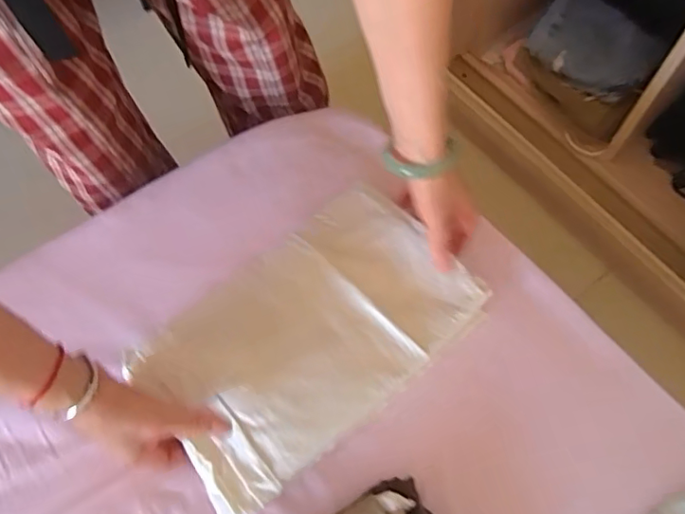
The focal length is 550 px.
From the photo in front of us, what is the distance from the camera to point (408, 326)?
1.692 feet

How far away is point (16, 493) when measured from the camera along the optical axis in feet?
1.550

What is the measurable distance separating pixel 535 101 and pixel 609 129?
0.497 feet

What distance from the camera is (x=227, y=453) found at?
0.464 meters

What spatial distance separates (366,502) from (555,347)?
243mm

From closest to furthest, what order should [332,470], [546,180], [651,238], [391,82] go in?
[391,82] < [332,470] < [651,238] < [546,180]

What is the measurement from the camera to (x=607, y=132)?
1.018 meters

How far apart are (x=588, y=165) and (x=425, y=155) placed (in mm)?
715

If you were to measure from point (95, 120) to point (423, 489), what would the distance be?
0.492 meters

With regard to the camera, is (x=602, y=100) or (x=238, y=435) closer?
(x=238, y=435)

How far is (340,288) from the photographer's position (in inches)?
20.78

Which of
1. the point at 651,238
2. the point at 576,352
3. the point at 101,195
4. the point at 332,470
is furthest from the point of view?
the point at 651,238

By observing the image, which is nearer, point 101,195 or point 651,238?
point 101,195

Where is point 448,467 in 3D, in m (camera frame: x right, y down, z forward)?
(0.095, 0.189, 0.484)

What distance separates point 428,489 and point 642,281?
0.755 meters

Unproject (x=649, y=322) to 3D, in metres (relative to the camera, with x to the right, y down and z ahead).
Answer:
(0.599, 0.129, 1.055)

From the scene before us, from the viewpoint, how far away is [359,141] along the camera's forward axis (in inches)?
25.54

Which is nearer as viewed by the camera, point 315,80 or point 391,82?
point 391,82

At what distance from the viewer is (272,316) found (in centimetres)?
52.5

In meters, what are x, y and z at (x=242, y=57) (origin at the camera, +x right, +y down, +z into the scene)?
(-0.117, -0.233, 0.658)

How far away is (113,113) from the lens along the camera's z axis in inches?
24.08

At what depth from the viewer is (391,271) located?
547 mm

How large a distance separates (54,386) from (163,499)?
16.0cm
